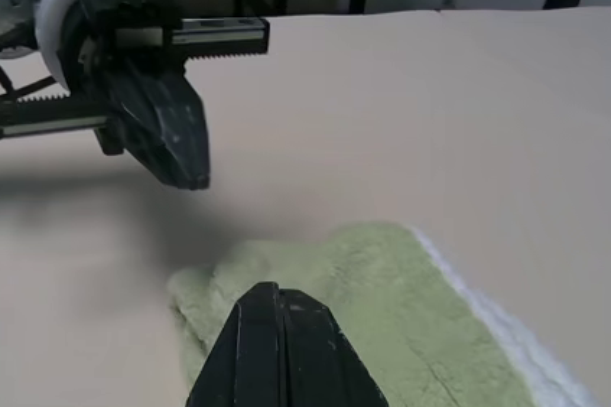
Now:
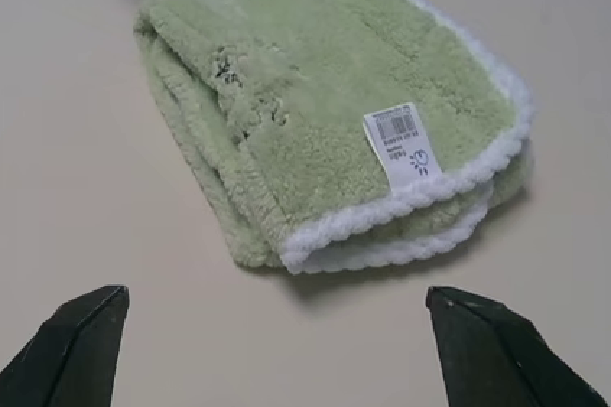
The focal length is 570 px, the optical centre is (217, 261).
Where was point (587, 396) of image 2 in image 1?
on the gripper
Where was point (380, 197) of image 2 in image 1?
out of view
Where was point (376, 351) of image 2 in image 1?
out of view
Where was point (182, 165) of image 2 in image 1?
out of view
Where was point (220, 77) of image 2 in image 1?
moved
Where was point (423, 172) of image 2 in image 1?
out of view
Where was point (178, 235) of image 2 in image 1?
out of view
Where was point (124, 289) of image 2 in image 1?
on the gripper
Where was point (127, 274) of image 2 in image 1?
out of view
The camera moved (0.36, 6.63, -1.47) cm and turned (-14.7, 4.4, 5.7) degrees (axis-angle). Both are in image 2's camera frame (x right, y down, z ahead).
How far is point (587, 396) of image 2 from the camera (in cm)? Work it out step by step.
In image 1: it moves with the camera, so can't triangulate
Depth by eye ≈ 8.1 cm
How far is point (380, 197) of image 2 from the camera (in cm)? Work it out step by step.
In image 1: out of view, so can't triangulate
Depth by eye ≈ 20.7 cm
